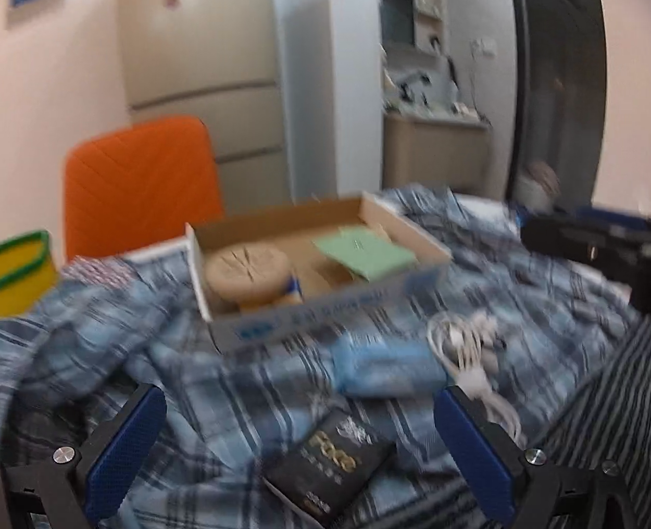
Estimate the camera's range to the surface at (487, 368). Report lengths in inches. 8.4 inches
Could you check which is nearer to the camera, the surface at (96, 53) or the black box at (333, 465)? the black box at (333, 465)
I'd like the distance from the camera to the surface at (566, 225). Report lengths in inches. 4.1 inches
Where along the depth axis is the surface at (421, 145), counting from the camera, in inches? 57.2 inches
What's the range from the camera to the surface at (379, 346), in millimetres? 215 millimetres
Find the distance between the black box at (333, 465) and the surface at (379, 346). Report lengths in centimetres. 9.2 centimetres
